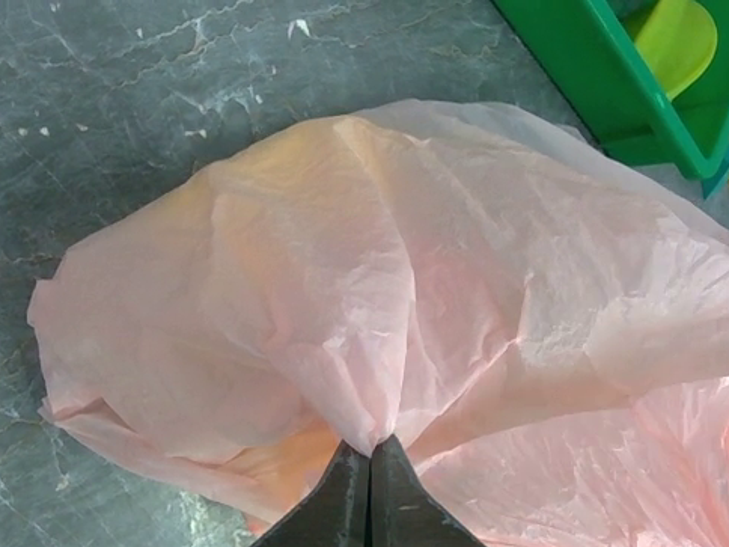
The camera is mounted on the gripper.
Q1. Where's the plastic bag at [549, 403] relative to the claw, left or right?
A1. right

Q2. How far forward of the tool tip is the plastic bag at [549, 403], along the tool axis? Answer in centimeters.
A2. 2.7

